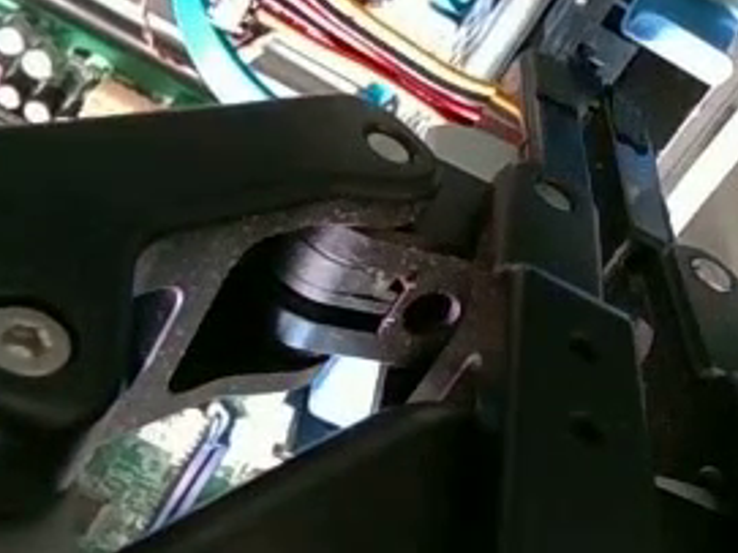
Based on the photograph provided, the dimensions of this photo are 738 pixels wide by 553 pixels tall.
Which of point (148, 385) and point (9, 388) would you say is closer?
point (9, 388)

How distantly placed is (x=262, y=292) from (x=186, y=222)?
0.071 feet

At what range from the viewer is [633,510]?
78 mm

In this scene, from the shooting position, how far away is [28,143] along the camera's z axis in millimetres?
90

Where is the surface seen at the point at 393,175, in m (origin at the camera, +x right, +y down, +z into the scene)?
(0.003, -0.010, 0.110)

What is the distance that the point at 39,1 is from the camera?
0.330 meters

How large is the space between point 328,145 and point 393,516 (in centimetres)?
4.3

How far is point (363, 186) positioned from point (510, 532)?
0.045 m

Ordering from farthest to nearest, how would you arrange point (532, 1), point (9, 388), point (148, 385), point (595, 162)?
point (532, 1)
point (595, 162)
point (148, 385)
point (9, 388)

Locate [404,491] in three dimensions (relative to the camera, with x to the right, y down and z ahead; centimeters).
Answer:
(0.3, 1.6, 8.1)

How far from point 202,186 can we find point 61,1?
0.843 feet

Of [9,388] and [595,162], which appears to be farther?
[595,162]

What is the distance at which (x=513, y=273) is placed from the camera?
100mm

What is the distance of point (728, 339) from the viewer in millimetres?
114

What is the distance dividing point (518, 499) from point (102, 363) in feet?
0.098

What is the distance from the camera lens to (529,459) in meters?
0.079

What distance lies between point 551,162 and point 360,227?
1.23 inches

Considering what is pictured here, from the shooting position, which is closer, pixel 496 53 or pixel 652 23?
pixel 652 23

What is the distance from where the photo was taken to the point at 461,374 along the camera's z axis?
0.100m

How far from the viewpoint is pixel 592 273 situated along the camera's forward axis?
11.0 centimetres

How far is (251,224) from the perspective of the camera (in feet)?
0.322

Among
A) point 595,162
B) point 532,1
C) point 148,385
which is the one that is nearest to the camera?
point 148,385

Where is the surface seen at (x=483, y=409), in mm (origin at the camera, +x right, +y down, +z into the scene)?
(9, 11, 88)
